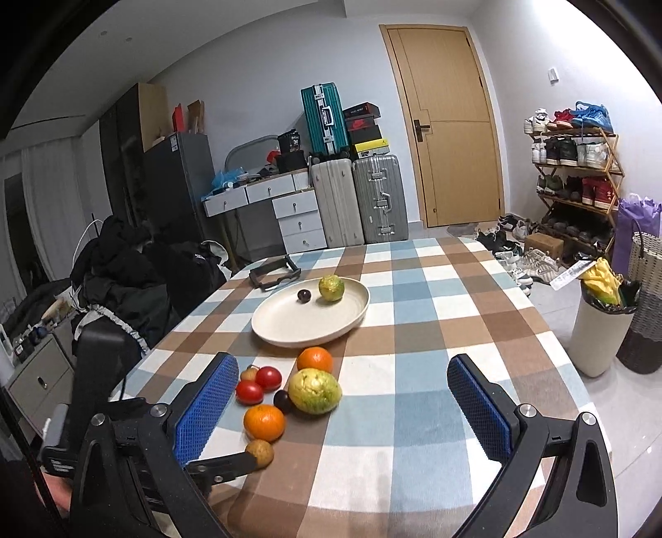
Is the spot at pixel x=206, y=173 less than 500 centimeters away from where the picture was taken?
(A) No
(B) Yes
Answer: B
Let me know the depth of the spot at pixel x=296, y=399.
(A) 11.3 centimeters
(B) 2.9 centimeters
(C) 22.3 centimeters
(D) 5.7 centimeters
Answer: C
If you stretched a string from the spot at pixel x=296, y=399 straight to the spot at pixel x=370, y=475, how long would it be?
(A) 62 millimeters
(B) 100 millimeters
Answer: B
